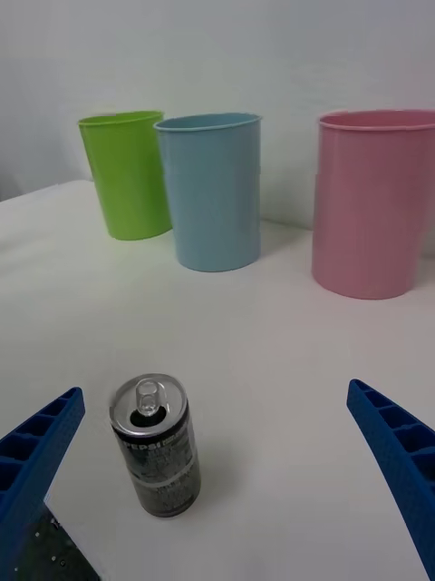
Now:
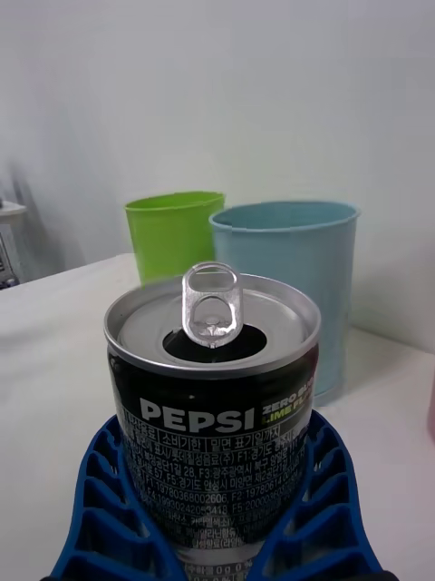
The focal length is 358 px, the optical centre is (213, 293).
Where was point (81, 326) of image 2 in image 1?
[44, 235]
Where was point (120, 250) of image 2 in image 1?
[65, 178]
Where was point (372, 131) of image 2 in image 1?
[276, 57]
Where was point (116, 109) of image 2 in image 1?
[49, 30]
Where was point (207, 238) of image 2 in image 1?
[151, 148]
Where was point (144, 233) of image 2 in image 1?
[98, 144]
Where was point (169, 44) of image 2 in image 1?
out of view
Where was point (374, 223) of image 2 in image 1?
[280, 134]
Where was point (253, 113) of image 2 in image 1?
[183, 39]
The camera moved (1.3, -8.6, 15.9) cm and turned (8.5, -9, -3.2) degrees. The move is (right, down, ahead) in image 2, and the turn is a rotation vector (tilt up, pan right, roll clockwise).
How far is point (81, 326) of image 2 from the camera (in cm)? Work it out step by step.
Match in image 1: (44, 235)
Lens distortion: small
Without the rotation = (44, 235) rotated by (-8.5, 9, 3.2) degrees = (112, 283)
Disparity in y = 283 - 326 = -43 px
Pixels from centre = 283 - 293 = -10 px
Depth = (focal length * move down - pixels from centre * move ahead) / disparity = (358 * (-8.6) - (-10) * 15.9) / (-43) = (-3078.8 - (-159)) / (-43) = -2919.8 / (-43) = 67.9 cm
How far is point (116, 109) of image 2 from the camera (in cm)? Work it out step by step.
Match in image 1: (49, 30)
Lens distortion: too large to triangulate
Depth by eye ≈ 92.6 cm
